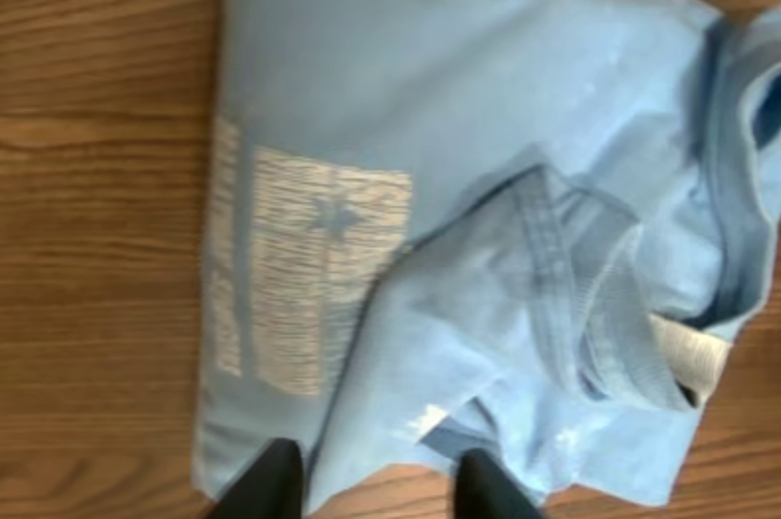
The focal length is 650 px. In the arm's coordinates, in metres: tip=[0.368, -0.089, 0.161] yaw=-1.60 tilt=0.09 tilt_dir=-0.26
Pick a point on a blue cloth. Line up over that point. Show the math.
Blue cloth: pixel (510, 131)
Where the gripper would land: (372, 213)
Offset right in the image ≈ 0.045 m
Offset up in the image ≈ 0.025 m
Image right, in the arm's axes = (cos(yaw), sin(yaw)) = (cos(-1.60), sin(-1.60)) = (-0.029, -1.000)
Image up, in the arm's axes = (-sin(yaw), cos(yaw)) = (1.000, -0.029)
Move = offset right * image right + offset up * image up = 0.045 * (-0.029, -1.000) + 0.025 * (1.000, -0.029) = (0.024, -0.046) m
Goal = tip + move = (0.368, -0.089) + (0.024, -0.046) = (0.392, -0.135) m
Length of the move = sqrt(0.024^2 + (-0.046)^2) = 0.052 m
Lined up to begin with (within 0.02 m)? 0.052 >= 0.02, so no
